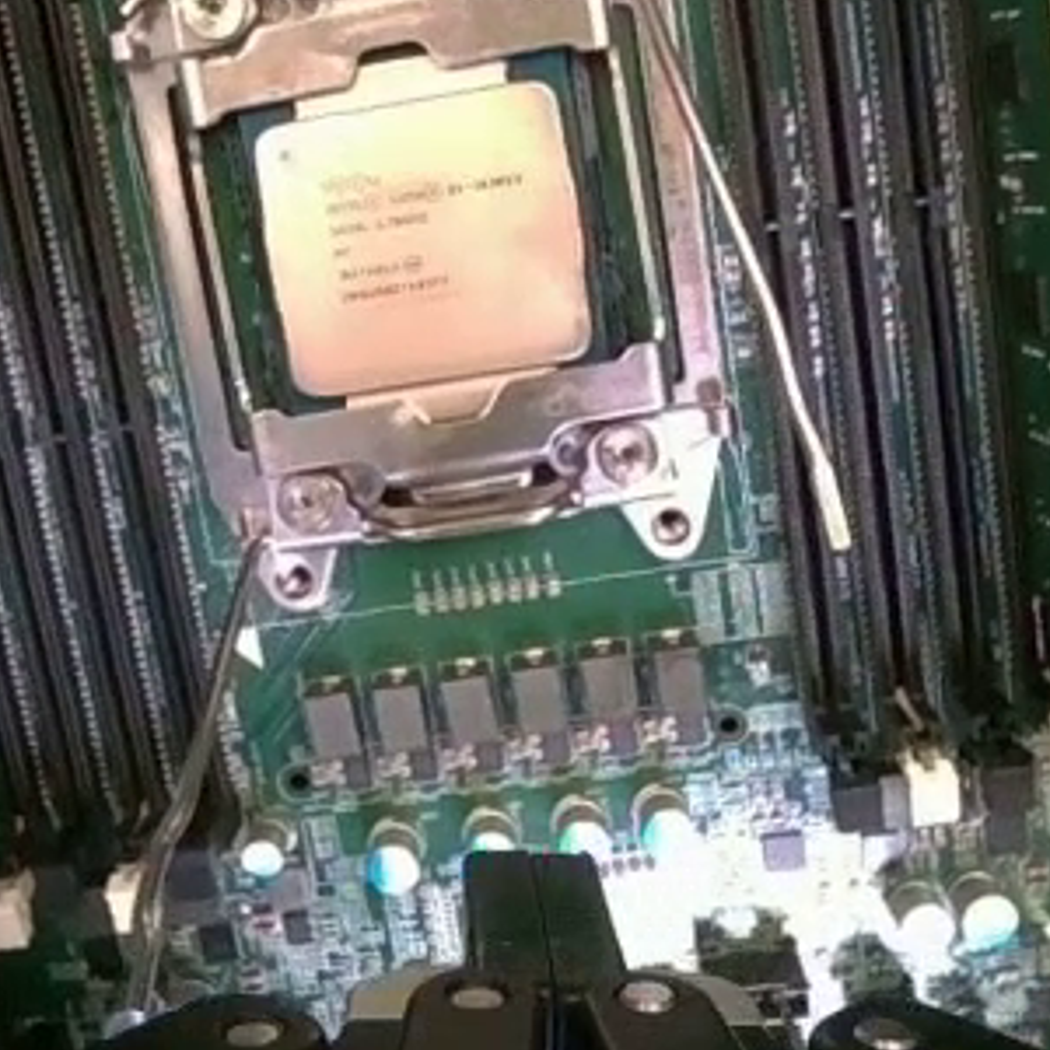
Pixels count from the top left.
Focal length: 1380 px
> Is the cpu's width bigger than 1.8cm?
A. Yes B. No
A
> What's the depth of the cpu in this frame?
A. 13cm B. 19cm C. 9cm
B
